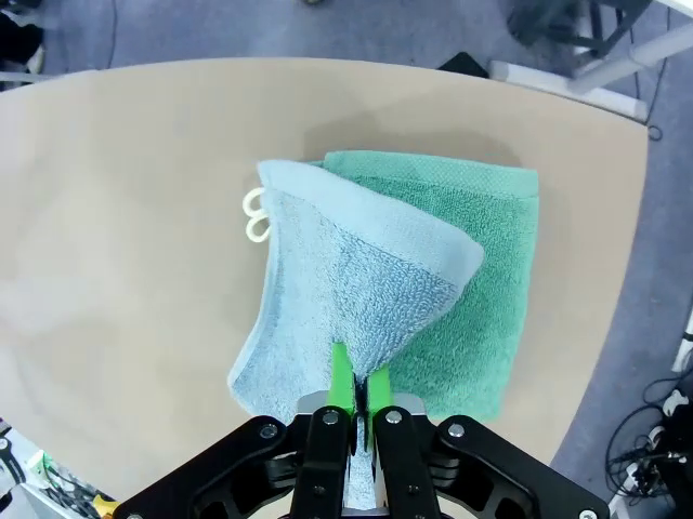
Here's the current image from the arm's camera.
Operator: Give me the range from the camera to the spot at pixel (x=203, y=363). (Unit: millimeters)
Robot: 344 millimeters
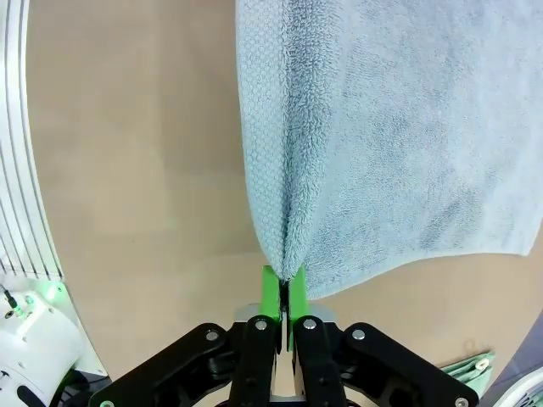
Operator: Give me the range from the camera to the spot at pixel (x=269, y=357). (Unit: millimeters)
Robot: 89 millimeters
